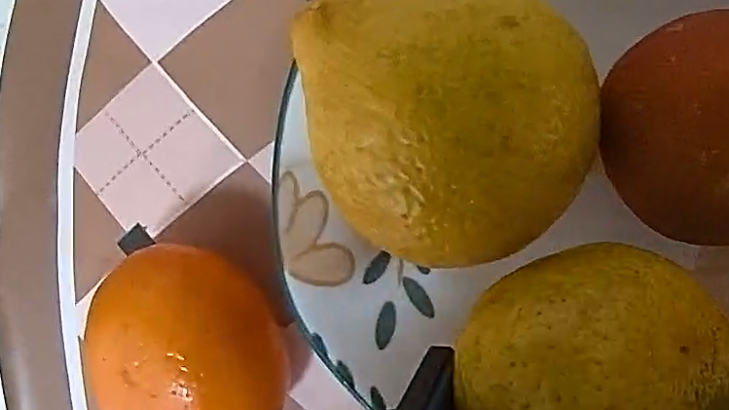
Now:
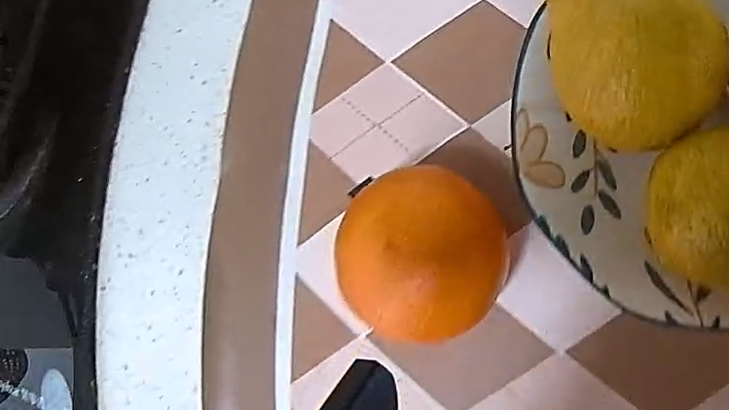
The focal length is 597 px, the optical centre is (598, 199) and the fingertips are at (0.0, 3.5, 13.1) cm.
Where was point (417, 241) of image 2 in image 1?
[159, 358]
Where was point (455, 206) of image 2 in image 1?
[205, 307]
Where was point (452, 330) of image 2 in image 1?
out of view
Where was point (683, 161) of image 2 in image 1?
[504, 321]
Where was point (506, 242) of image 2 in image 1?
[280, 338]
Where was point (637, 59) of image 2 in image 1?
[422, 154]
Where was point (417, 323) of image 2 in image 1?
out of view
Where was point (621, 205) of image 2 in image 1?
[435, 298]
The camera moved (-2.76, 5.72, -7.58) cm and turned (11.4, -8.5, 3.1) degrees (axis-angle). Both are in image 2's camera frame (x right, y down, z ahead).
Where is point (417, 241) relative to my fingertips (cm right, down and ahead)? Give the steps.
Match in image 1: (159, 358)
Lens distortion: too large to triangulate
Depth by eye ≈ 19.0 cm
Right of the camera ≈ -5.9 cm
Down from the camera ≈ 1.4 cm
From the fingertips = (right, down, depth) − fingertips = (-5.9, 1.4, 19.0) − (0.0, 3.5, 13.1) = (-5.9, -2.1, 5.9) cm
If I closed now, would that point be between the fingertips? no
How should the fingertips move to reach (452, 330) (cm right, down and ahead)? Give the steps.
Match in image 1: out of view, so can't triangulate
Depth by eye ≈ 20.1 cm
Right of the camera ≈ -5.1 cm
Down from the camera ≈ 4.6 cm
From the fingertips = (right, down, depth) − fingertips = (-5.1, 4.6, 20.1) − (0.0, 3.5, 13.1) = (-5.1, 1.1, 7.0) cm
If I closed now, would that point be between the fingertips? no
